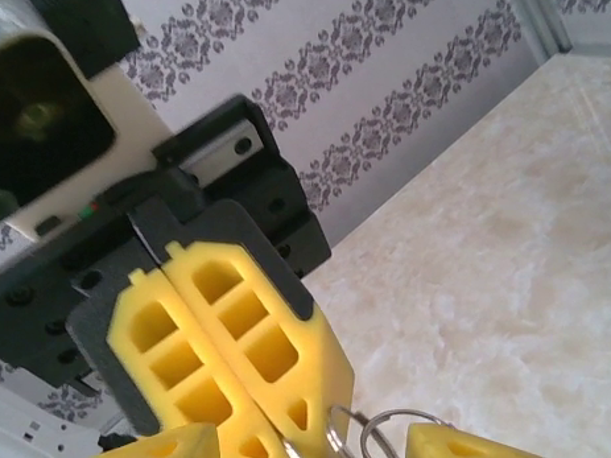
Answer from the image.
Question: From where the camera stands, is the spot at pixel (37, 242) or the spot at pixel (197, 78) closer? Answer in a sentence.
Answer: In the comparison between the spot at pixel (37, 242) and the spot at pixel (197, 78), the closer to the camera is the spot at pixel (37, 242).

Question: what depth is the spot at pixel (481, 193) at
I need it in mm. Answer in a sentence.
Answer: From the look of it, the spot at pixel (481, 193) is 637 mm from the camera.

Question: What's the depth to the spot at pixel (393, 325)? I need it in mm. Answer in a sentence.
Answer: From where the picture was taken, the spot at pixel (393, 325) is about 569 mm away.

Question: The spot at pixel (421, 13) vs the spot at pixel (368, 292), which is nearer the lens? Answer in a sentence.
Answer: Measured from the camera, the closer of the spot at pixel (421, 13) and the spot at pixel (368, 292) is the spot at pixel (368, 292).

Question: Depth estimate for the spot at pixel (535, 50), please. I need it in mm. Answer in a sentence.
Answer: The camera's distance to the spot at pixel (535, 50) comes out to 804 mm.

